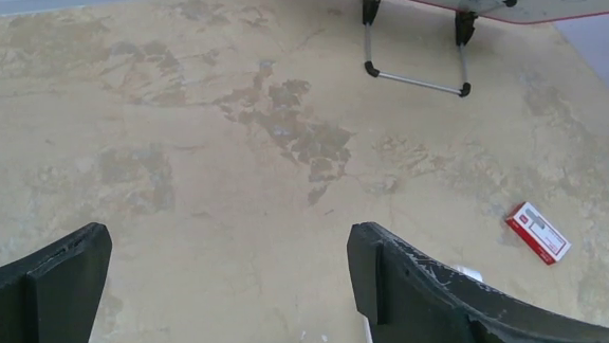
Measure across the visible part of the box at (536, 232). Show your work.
Real size: about 7.5 cm
Opposite edges: (514, 209), (561, 257)
Apparent size = sqrt((561 - 514)^2 + (257 - 209)^2) = 67 px
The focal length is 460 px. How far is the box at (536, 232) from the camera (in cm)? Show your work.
Depth = focal length * real size / apparent size = 460 * 7.5 / 67 = 51.5 cm
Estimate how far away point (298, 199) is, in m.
0.51
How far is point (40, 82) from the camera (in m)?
0.51
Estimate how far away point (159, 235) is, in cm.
45.2
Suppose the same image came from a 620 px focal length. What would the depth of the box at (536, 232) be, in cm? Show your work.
Depth = focal length * real size / apparent size = 620 * 7.5 / 67 = 69.4 cm
